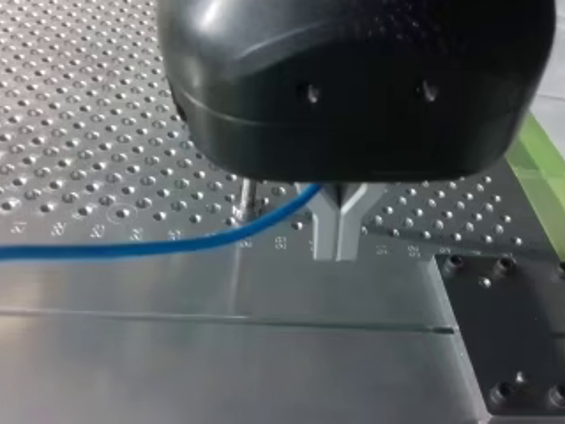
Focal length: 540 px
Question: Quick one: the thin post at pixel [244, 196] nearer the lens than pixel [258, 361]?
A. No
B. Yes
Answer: A

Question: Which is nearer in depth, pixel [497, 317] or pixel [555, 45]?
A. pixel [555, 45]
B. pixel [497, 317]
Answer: B

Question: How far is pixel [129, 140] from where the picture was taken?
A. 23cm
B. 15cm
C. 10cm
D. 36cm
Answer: D

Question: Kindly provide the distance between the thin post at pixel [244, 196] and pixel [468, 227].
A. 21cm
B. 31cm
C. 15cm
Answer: C

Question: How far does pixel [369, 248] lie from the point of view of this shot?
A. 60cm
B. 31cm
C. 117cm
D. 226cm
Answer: B

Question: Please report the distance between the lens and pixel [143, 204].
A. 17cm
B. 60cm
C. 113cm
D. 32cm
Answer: D

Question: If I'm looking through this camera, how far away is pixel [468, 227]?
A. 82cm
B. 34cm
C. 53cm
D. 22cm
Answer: B

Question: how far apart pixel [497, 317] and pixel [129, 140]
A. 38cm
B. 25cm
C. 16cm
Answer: B

